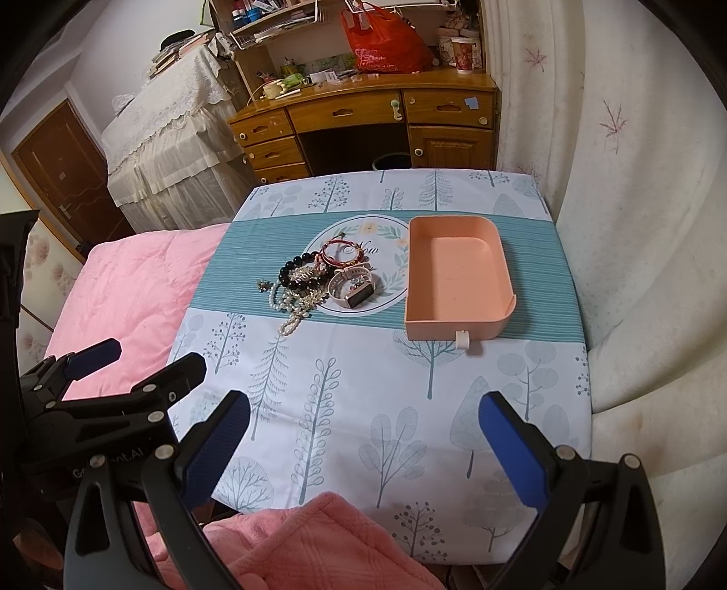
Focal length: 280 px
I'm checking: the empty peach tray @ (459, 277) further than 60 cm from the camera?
no
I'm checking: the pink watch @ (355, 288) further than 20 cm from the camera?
yes
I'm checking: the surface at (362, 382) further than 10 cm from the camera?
yes
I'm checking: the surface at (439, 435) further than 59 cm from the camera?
no
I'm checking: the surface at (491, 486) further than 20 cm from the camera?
yes
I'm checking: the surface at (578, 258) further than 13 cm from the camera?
yes
